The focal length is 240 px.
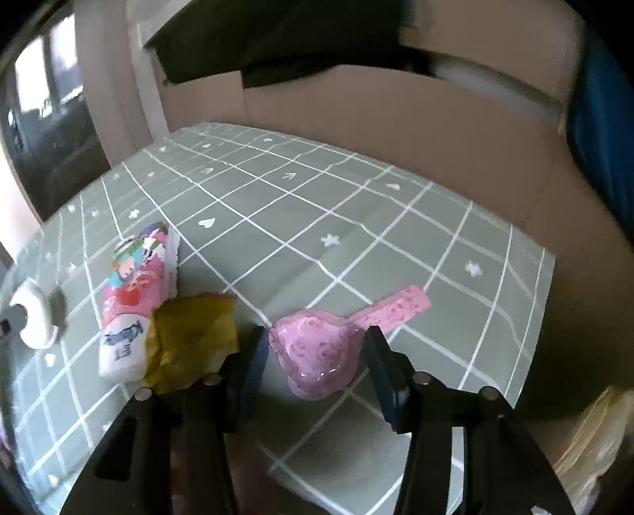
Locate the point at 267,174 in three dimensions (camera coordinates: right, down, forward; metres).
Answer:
(-0.049, -0.096, 0.236)

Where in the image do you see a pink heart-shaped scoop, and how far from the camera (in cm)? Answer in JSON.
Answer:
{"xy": [317, 357], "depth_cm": 11.2}

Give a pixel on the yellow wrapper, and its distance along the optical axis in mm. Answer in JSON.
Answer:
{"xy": [190, 341], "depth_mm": 96}

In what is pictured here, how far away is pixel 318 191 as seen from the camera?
0.213 meters

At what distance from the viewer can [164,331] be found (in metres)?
0.092

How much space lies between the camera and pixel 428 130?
19.6 centimetres

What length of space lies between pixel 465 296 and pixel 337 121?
244mm

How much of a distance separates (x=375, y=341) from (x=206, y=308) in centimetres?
7.7

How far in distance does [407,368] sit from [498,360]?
0.283 ft

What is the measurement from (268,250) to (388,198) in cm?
11.5

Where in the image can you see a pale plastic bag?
[594, 436]

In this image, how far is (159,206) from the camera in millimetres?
210

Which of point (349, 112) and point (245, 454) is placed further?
point (349, 112)

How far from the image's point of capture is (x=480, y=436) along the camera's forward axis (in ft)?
0.149

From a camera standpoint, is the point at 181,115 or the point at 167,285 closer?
the point at 167,285

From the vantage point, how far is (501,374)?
4.20 inches

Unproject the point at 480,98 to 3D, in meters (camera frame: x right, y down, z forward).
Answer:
(0.146, -0.150, 0.138)

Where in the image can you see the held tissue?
(34, 317)

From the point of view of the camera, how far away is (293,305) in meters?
0.139

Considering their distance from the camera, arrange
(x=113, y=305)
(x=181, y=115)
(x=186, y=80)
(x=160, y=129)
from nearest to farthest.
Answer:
(x=113, y=305)
(x=186, y=80)
(x=181, y=115)
(x=160, y=129)

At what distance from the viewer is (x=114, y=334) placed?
9.6 cm

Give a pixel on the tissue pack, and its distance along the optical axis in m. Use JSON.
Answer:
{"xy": [135, 293], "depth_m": 0.112}
